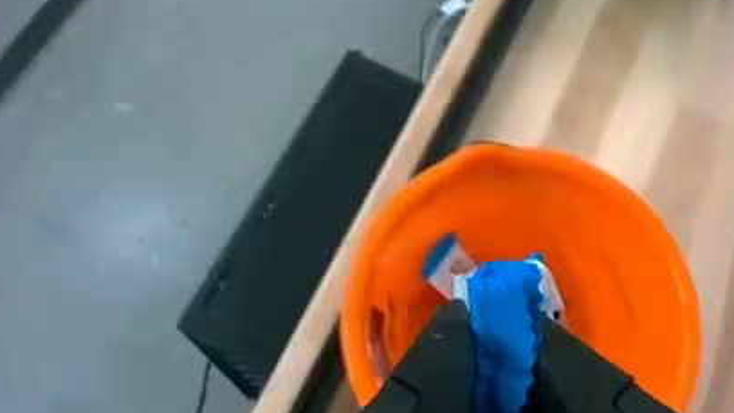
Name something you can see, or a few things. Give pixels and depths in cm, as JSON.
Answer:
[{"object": "orange basket", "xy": [651, 289], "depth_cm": 28.0}, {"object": "blue-wrapped bar", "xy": [500, 343], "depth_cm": 8.7}]

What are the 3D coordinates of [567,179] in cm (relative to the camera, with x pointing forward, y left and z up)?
(28.8, -10.2, 1.4)

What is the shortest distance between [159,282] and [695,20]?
44.36 inches

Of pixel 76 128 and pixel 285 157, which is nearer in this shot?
pixel 285 157

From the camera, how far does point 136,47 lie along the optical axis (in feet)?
4.81

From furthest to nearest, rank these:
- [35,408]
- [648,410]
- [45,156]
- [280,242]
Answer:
[45,156] > [35,408] > [280,242] > [648,410]

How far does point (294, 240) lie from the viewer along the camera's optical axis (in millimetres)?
781

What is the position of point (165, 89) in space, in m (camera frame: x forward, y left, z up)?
(1.425, 0.459, 0.268)

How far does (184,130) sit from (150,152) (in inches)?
3.46

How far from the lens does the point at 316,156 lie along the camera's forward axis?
0.82 m

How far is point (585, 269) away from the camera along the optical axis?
34.0cm

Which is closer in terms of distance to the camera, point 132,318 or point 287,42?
point 132,318

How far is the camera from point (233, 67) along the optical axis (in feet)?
4.70

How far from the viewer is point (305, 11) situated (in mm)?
1469

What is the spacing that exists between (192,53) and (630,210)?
1.34 meters

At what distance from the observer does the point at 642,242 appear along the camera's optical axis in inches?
10.91

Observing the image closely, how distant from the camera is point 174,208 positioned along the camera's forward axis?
133.1cm

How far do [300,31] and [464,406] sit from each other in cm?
146.5
